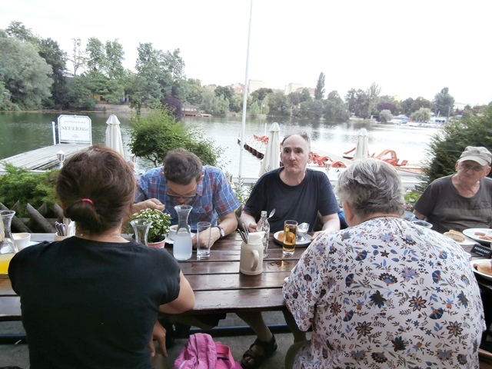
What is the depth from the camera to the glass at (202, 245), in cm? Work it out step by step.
Opposite edges: (204, 221), (203, 259)
Real size across the view ~ 15.7 cm
Size in the image = sqrt((204 - 203)**2 + (259 - 221)**2) = 38 px
Focal length ~ 340 px
Depth = focal length * real size / size in the image = 340 * 15.7 / 38 = 140.5 cm
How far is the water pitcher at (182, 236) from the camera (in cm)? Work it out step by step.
Opposite edges: (182, 204), (182, 260)
Real size across the view ~ 23.1 cm
Size in the image = 260 - 204 = 56 px
Depth = focal length * real size / size in the image = 340 * 23.1 / 56 = 140.3 cm
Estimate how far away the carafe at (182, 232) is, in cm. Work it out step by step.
Opposite edges: (184, 204), (182, 260)
Real size across the view ~ 23.1 cm
Size in the image = sqrt((184 - 182)**2 + (260 - 204)**2) = 56 px
Depth = focal length * real size / size in the image = 340 * 23.1 / 56 = 140.3 cm
